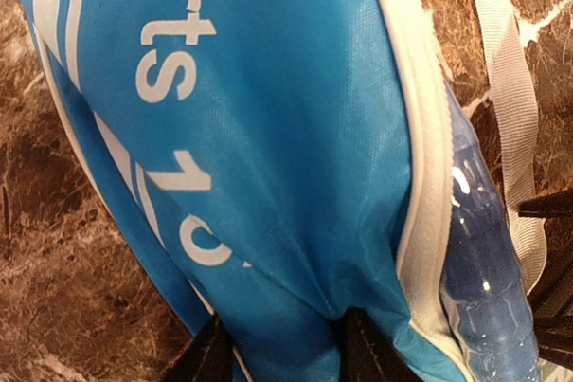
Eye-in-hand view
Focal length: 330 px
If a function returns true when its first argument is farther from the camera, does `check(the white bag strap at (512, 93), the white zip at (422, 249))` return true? Yes.
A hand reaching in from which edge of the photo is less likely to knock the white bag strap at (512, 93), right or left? Left.
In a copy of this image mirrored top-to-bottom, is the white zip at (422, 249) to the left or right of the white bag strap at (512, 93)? Left.
